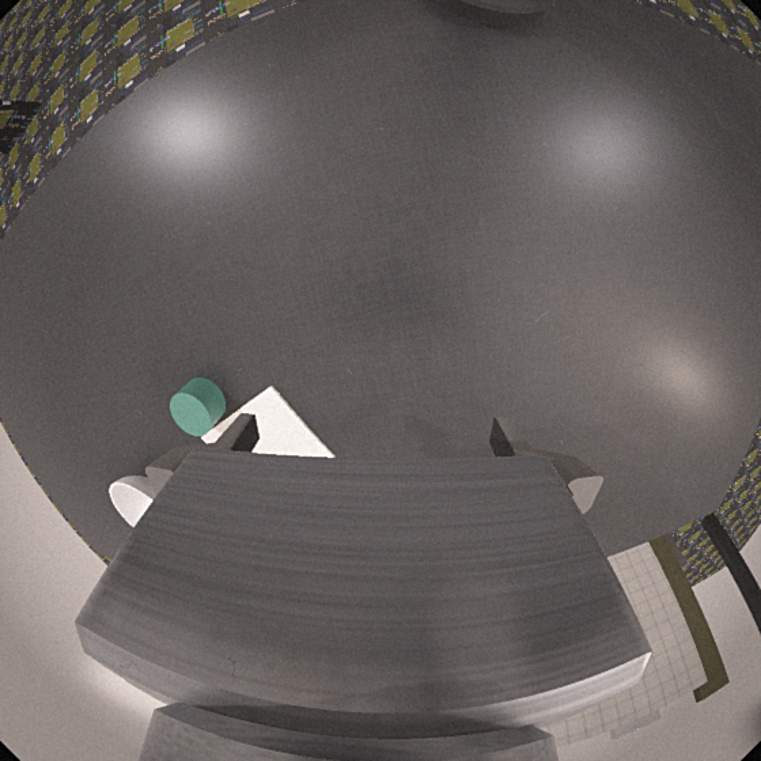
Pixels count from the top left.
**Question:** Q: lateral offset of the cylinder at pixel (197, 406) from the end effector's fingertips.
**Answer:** Left 12.9 cm

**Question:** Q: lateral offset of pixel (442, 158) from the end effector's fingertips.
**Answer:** Right 3.6 cm

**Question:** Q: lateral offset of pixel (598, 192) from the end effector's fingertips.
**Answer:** Right 13.7 cm

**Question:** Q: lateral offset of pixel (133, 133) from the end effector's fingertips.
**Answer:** Left 17.8 cm

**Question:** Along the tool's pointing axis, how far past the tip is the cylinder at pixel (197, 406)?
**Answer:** Approximately 6.6 cm

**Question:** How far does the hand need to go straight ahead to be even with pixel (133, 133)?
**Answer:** Approximately 8.1 cm

